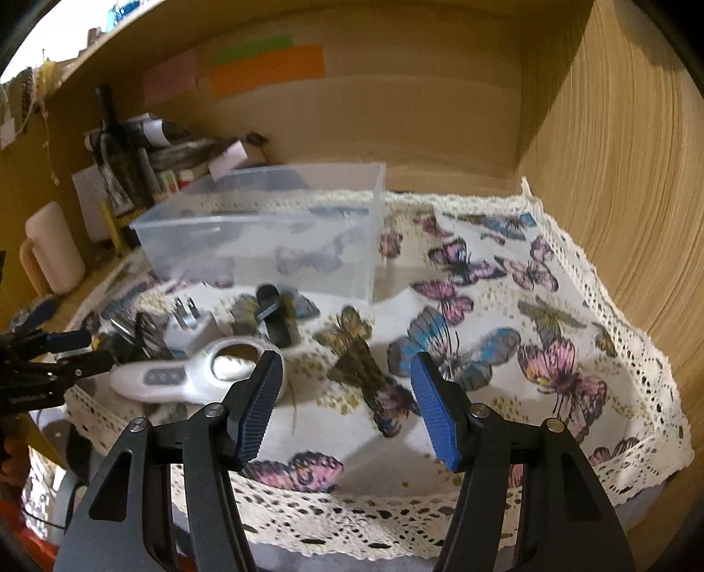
how far away is the surface at (276, 438) from the surface at (345, 241)
(in cm)
13.6 cm
distance camera the surface at (338, 256)
(in cm)
19.9 cm
Which is the closer of the two, the surface at (524, 322) or the surface at (276, 438)?
the surface at (276, 438)
So how far is the surface at (433, 258) from the surface at (524, 322), in cm?
11.8 cm
How far is the surface at (345, 241) from me, looking through this camera, in cm?
18.8 cm
